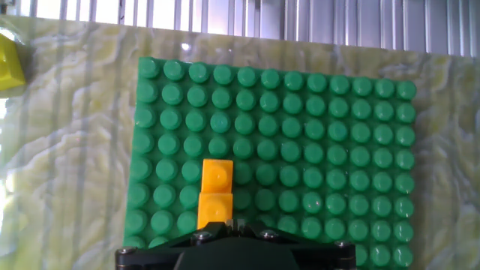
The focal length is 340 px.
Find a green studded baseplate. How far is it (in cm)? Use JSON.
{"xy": [312, 131], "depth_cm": 45.1}
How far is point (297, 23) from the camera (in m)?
0.530
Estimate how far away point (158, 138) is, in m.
0.432
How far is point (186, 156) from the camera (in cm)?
43.4
